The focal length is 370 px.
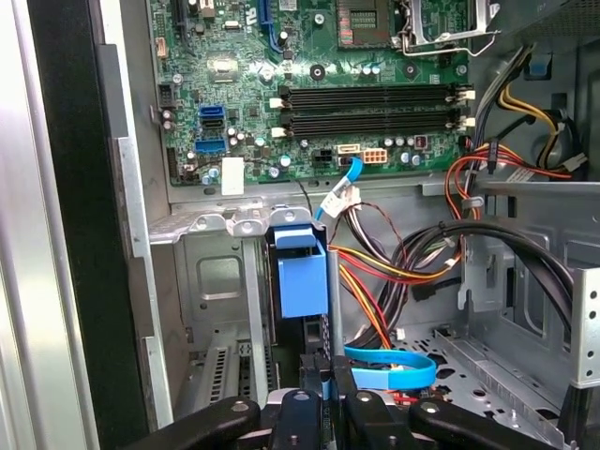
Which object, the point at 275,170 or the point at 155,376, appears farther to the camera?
the point at 275,170

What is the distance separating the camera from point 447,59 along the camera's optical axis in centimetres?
29.2

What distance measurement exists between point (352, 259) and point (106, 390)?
16.4 cm

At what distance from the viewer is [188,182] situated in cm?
28.3

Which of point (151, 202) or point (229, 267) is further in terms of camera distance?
point (229, 267)

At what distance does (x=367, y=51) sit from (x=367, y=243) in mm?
150

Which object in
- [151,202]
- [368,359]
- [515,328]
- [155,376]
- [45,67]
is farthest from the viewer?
[515,328]

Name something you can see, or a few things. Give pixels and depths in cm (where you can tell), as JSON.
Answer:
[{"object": "disk", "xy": [301, 277], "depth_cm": 16.0}, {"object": "blue flat cable", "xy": [412, 378]}]

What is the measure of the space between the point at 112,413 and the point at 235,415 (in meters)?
0.074

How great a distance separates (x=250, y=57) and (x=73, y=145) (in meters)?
0.185

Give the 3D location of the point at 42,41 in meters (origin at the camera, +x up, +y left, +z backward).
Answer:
(0.062, 0.085, -0.121)

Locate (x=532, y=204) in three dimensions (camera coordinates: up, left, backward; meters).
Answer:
(0.017, -0.154, -0.244)

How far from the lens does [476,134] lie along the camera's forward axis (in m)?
0.300

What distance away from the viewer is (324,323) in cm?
16.9

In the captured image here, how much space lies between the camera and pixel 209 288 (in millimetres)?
311

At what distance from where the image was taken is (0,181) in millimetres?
122

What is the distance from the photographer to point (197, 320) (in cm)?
31.2

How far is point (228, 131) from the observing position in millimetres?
274
